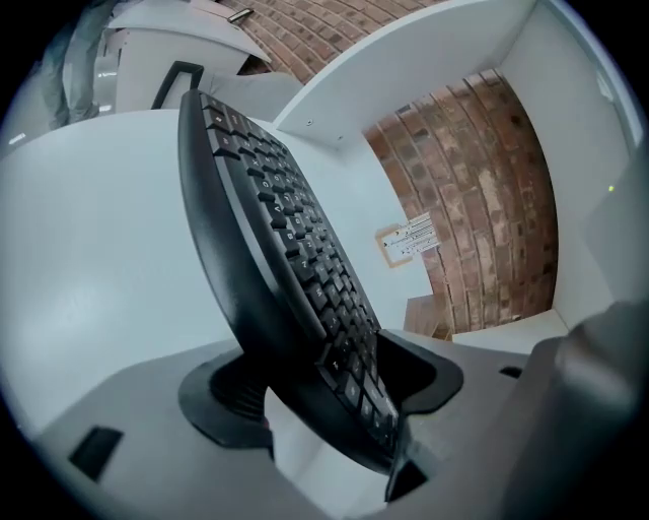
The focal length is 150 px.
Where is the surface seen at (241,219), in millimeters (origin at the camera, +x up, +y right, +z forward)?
(23, -50, 83)

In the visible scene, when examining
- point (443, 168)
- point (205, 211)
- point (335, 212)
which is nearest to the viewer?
point (205, 211)

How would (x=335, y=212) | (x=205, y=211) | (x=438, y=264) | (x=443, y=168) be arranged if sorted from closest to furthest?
(x=205, y=211)
(x=335, y=212)
(x=443, y=168)
(x=438, y=264)

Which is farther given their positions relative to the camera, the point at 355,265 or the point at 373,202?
the point at 373,202

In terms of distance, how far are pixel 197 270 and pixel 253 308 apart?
2.29 inches

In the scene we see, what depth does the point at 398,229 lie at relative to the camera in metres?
0.35

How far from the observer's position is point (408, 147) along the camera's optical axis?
1.158 feet

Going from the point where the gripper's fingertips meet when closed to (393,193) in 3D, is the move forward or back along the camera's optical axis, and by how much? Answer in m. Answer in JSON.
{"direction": "forward", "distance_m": 0.252}

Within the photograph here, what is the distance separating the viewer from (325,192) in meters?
0.26

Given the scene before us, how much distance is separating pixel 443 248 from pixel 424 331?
0.27 meters

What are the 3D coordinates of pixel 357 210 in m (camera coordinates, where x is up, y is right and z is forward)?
(0.111, 0.074, 0.344)

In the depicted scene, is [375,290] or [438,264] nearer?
[375,290]

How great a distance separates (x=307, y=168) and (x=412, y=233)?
0.935 feet

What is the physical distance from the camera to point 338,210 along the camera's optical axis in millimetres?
276

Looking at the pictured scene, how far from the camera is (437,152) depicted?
319mm

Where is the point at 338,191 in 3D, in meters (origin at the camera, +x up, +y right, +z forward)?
(0.137, 0.026, 0.299)

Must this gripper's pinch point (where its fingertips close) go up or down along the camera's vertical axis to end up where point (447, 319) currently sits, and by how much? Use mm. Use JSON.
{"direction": "down", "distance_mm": 131}

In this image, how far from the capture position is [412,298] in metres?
0.45

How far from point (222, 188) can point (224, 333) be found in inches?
4.02

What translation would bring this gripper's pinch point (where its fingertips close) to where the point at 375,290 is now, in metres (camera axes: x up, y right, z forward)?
(-0.013, 0.093, 0.188)

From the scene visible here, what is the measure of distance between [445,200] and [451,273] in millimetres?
242

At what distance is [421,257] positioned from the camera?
398mm

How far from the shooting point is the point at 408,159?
368 millimetres

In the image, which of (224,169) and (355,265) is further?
(355,265)

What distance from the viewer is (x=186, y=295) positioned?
83 mm

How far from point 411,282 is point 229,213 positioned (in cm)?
48.8

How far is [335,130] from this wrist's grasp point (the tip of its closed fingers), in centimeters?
37.5
